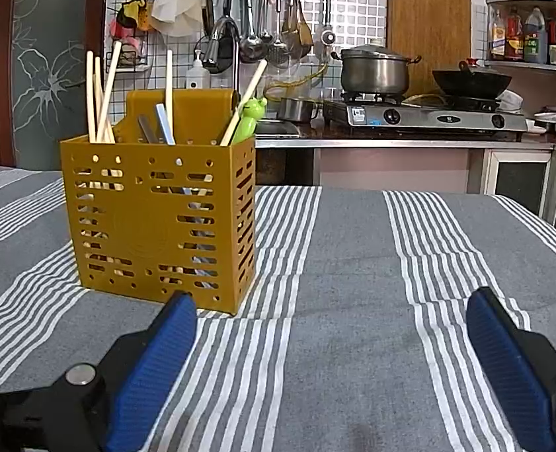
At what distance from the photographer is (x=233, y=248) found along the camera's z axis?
30.4 centimetres

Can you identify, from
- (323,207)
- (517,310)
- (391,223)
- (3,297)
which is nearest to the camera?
(517,310)

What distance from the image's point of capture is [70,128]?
1.616 meters

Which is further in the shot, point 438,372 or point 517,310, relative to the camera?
point 517,310

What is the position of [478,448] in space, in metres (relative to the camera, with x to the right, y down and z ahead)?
(0.097, 0.118, 0.167)

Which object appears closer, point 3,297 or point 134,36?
point 3,297

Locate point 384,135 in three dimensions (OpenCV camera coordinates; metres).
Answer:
(0.325, -0.277, 1.195)

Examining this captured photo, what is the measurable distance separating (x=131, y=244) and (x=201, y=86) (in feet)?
4.444

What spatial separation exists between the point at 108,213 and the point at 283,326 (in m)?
0.163

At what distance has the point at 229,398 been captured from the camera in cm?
22.2

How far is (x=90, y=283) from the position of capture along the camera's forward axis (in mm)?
337

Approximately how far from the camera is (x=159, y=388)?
92 mm

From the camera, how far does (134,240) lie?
31.2 cm

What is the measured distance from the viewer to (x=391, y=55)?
123.8cm

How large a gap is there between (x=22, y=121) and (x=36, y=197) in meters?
1.382

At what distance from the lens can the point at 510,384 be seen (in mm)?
77

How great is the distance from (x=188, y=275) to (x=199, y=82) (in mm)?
1379

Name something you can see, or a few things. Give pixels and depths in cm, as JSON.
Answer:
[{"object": "pot", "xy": [375, 71], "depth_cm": 126.9}, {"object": "holder", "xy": [160, 220], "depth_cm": 30.2}]
